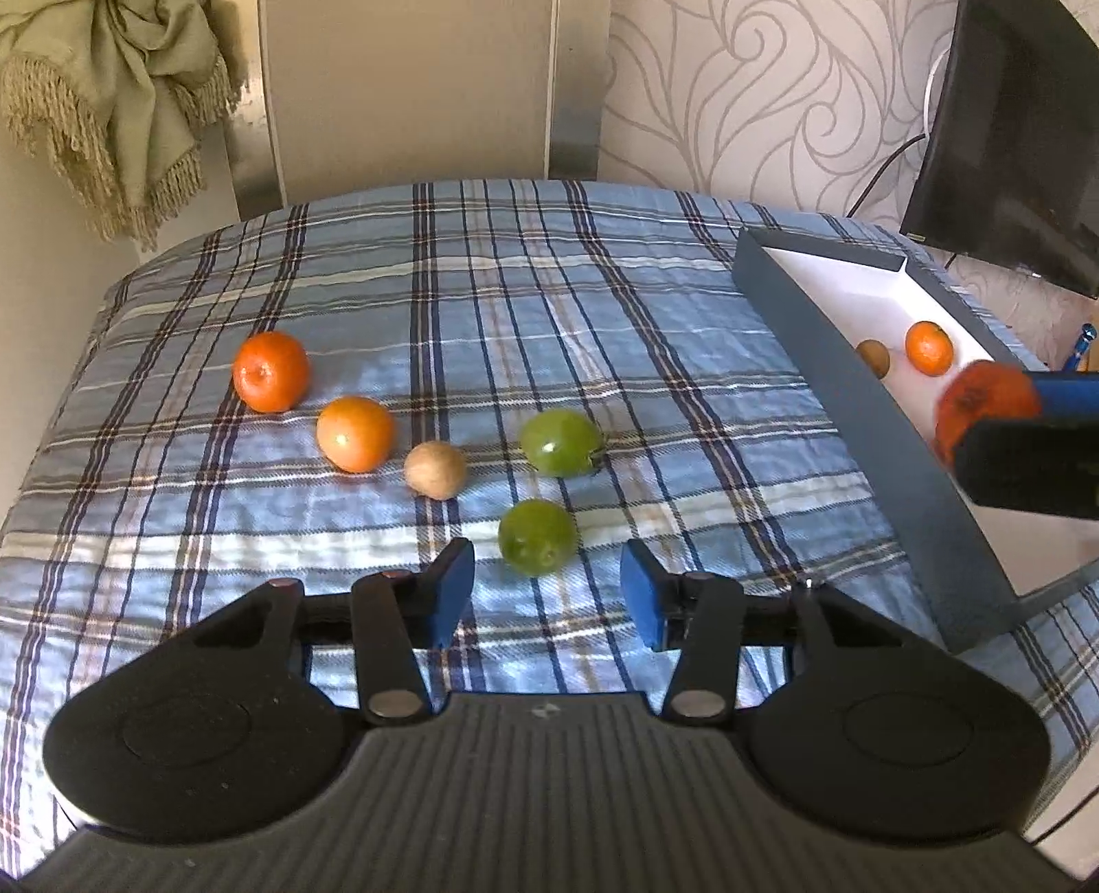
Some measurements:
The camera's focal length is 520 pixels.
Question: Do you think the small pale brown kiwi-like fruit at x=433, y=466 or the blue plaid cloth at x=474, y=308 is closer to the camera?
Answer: The small pale brown kiwi-like fruit

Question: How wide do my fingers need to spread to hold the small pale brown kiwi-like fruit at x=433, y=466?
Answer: ~2.4 cm

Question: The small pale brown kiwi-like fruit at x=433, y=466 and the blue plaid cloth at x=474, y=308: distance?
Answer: ~13.8 cm

